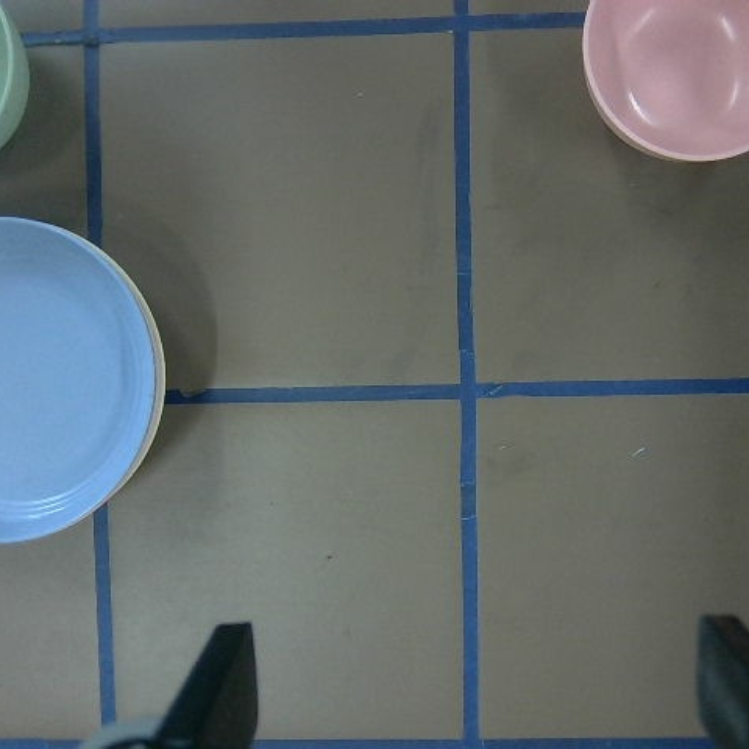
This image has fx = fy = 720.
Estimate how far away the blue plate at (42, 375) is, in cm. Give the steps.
Actual size ~ 19.6 cm
Edge pixels: (39, 223), (39, 536)
Size in the image = 536 - 223 = 313 px
Depth = focal length * actual size / size in the image = 720 * 19.6 / 313 = 45.1 cm
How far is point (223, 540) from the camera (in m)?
0.487
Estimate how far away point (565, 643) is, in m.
0.480
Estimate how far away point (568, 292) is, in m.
0.477
